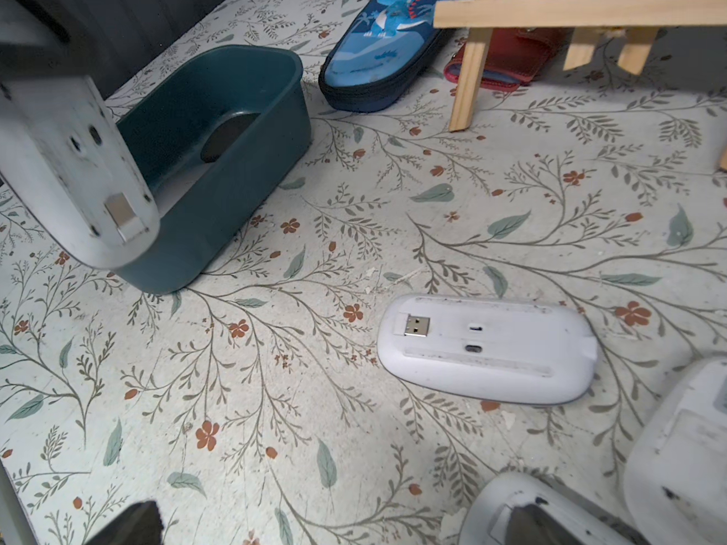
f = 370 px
<question>If the image were rotated a full 360 degrees, which side would the white mouse be on, right or left?</question>
<answer>Right.</answer>
<question>A crop window starts centred on the image; to move it farther from the white mouse, should it slide left or right?</question>
<answer>Left.</answer>
